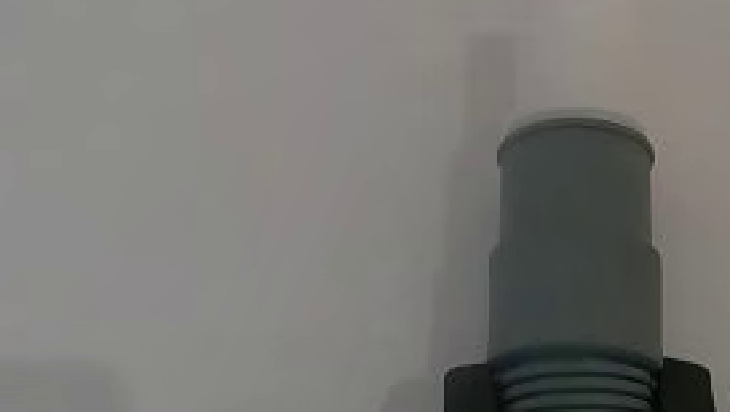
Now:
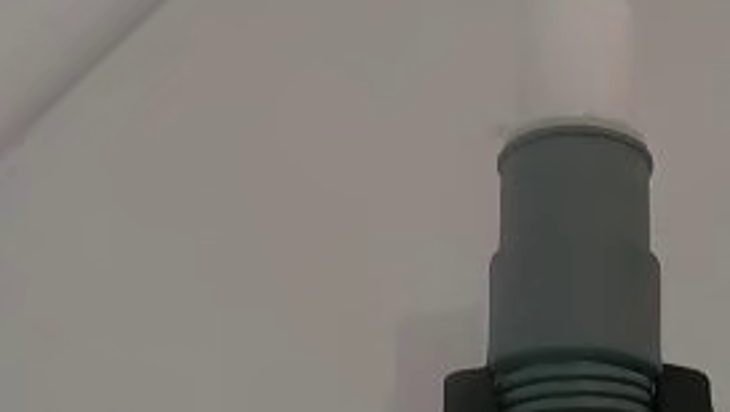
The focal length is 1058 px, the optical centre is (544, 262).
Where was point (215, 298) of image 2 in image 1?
out of view
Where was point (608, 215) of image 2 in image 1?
moved
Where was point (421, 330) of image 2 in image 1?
out of view
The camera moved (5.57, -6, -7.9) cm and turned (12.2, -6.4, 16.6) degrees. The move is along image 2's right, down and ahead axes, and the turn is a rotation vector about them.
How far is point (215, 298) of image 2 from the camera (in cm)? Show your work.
In image 1: out of view, so can't triangulate
Depth ≈ 34.7 cm
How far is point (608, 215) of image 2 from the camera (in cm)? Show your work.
In image 1: it moved, so can't triangulate
Depth ≈ 17.3 cm
